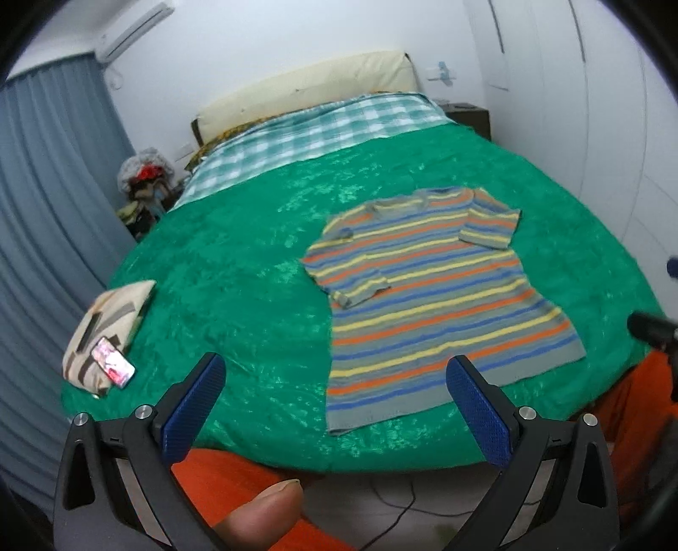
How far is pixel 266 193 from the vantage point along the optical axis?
95.3 centimetres

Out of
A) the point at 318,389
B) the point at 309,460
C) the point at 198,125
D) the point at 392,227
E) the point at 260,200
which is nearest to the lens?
the point at 309,460

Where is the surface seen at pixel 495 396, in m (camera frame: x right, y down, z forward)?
(0.057, 0.041, 0.074)

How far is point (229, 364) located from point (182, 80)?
224.3 centimetres

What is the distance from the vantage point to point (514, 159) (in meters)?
0.631

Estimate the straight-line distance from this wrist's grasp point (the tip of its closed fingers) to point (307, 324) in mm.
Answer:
311

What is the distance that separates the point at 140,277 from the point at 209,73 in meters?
1.676

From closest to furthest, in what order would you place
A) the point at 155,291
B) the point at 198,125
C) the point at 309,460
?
the point at 309,460 → the point at 155,291 → the point at 198,125

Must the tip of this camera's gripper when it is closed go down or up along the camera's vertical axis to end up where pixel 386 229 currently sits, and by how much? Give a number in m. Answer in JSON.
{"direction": "up", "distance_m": 0.148}

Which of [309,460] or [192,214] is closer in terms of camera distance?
[309,460]

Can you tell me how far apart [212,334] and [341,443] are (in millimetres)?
335

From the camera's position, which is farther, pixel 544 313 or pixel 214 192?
pixel 214 192

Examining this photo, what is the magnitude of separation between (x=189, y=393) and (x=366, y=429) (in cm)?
26.9

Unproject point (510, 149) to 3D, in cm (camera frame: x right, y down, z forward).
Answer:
(131.7, -98.6, 144.8)

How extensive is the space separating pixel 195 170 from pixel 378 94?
1.371 m

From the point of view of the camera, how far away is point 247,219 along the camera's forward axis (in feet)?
2.712

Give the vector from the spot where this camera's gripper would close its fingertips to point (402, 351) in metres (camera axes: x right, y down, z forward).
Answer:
(0.096, 0.065, 0.221)

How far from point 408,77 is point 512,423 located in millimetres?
1974

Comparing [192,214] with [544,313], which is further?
[192,214]

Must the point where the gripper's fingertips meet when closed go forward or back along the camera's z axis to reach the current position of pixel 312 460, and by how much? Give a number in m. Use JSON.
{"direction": "forward", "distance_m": 0.152}

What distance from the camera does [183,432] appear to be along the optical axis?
69 mm

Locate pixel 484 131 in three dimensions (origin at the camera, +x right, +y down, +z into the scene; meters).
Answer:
(1.032, -1.035, 1.378)

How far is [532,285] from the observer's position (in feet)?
1.159

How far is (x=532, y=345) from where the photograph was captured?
28.7 cm

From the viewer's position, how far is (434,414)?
0.275m

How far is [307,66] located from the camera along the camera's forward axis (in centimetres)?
133.4

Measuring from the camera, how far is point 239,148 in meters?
1.470
